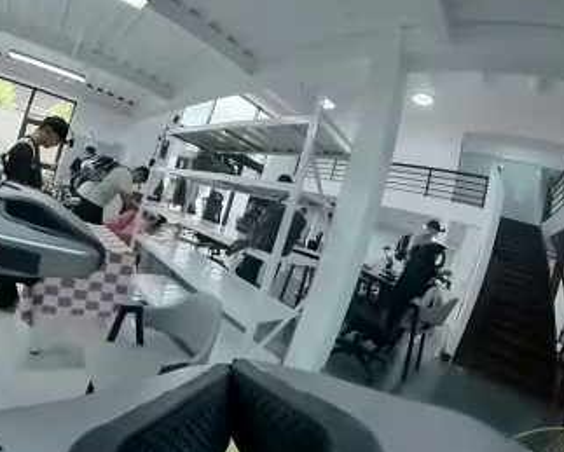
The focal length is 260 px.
Query: Could you estimate how far point (365, 383) is from the camera (meters)? Answer in a sentence.
Result: I'd estimate 1.82 metres.
Query: I want to know how far point (74, 238) is from the camera. (in meters) Answer in a sentence.
Result: That's 0.17 metres.
Query: From where the camera stands, is point (254, 313) or point (376, 311) closer? Answer in a sentence.
Result: Point (254, 313) is closer to the camera.
Query: Who's farther from the camera here, point (35, 234) or point (93, 53)? Answer in a sentence.
Result: That's point (93, 53).
